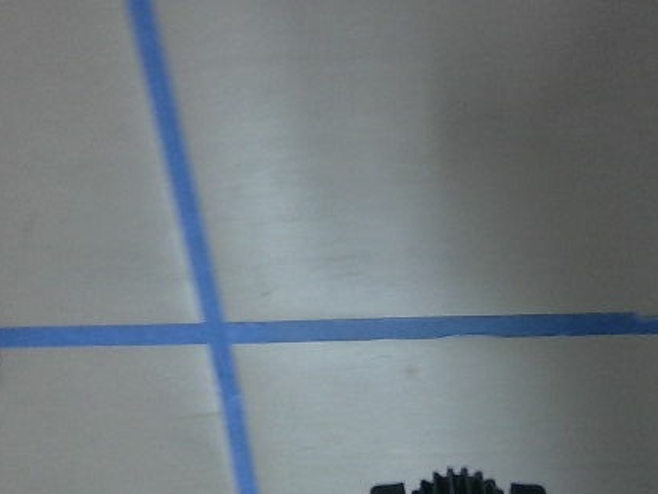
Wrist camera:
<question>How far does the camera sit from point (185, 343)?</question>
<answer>Looks like 30.8cm.</answer>
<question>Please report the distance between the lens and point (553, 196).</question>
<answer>Roughly 26.6cm.</answer>
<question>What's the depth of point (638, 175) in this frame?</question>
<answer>About 25.8cm.</answer>
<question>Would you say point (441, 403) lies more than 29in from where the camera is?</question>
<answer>nope</answer>
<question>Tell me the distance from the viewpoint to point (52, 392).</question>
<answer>Approximately 32.5cm.</answer>
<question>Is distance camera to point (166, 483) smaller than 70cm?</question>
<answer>yep</answer>
